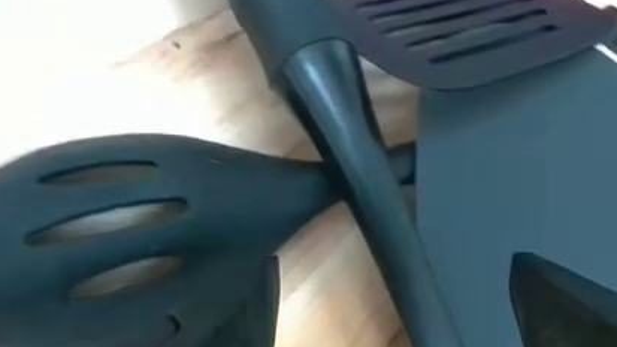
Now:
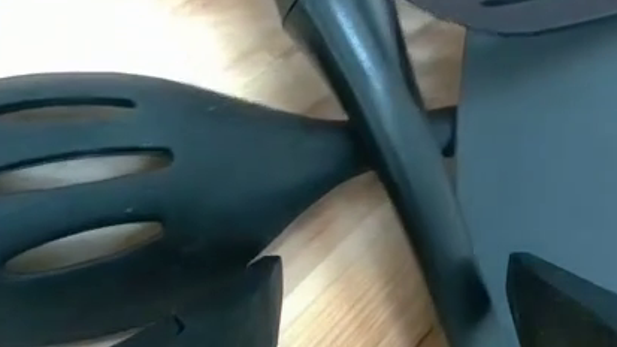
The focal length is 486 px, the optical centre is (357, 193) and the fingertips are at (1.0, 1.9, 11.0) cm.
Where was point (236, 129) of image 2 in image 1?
[236, 176]
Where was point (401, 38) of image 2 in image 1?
[364, 91]
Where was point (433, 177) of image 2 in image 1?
[394, 204]
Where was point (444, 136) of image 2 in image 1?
[405, 169]
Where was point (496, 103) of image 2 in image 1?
[450, 141]
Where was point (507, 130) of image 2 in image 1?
[456, 163]
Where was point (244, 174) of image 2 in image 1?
[242, 212]
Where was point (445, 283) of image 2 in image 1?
[407, 290]
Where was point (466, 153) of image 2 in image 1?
[422, 183]
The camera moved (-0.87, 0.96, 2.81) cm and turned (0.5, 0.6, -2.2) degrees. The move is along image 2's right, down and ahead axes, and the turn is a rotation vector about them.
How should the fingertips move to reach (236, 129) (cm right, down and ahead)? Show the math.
Same point in image 1: (236, 176)
Lens distortion: small
Without the rotation = (236, 176) rotated by (-0.5, -0.6, 2.2) degrees = (231, 175)
Disparity in y = 175 - 129 = 46 px
Pixels from centre = 175 - 193 = -18 px
Depth = (focal length * move down - pixels from centre * move ahead) / disparity = (486 * 0.96 - (-18) * 2.81) / 46 = (466.56 - (-50.58)) / 46 = 517.14 / 46 = 11.2 cm
Right of the camera = (x - centre x) * depth / focal length = (236 - 357) * 11.2 / 486 = -2.8 cm
Down from the camera = (y - centre y) * depth / focal length = (129 - 193) * 11.2 / 486 = -1.5 cm
Offset = (right, down, depth) - fingertips = (-2.8, -1.5, 11.2) - (1.0, 1.9, 11.0) = (-3.8, -3.4, 0.2) cm
Is that point where the fingertips would close? no
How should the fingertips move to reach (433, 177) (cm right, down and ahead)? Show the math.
Same point in image 1: (394, 204)
Lens distortion: small
Without the rotation = (394, 204) rotated by (-0.5, -0.6, 2.2) degrees = (388, 210)
Disparity in x = 388 - 433 = -45 px
Pixels from centre = 388 - 357 = 31 px
Depth = (focal length * move right - pixels from centre * move ahead) / disparity = (486 * (-0.87) - 31 * 2.81) / (-45) = (-422.82 - 87.11) / (-45) = -509.93 / (-45) = 11.3 cm
Right of the camera = (x - centre x) * depth / focal length = (433 - 357) * 11.3 / 486 = 1.8 cm
Down from the camera = (y - centre y) * depth / focal length = (177 - 193) * 11.3 / 486 = -0.4 cm
Offset = (right, down, depth) - fingertips = (1.8, -0.4, 11.3) - (1.0, 1.9, 11.0) = (0.8, -2.3, 0.3) cm
Is that point where the fingertips would close? no
